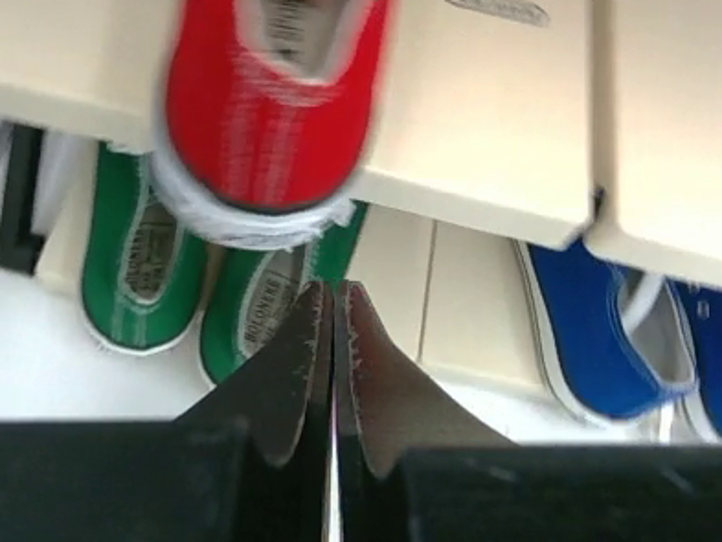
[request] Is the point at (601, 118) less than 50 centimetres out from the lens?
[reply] yes
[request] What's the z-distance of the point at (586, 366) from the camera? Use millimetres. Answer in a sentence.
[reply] From the lens, the point at (586, 366) is about 412 millimetres away.
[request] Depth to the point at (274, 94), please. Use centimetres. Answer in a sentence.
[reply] The z-distance from the camera to the point at (274, 94) is 15.8 centimetres.
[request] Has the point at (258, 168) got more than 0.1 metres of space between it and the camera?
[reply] yes
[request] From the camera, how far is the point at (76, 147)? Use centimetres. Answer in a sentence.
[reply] The z-distance from the camera to the point at (76, 147) is 42.9 centimetres.
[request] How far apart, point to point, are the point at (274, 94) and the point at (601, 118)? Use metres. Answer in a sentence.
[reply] Taking depth into account, the point at (274, 94) and the point at (601, 118) are 0.157 metres apart.
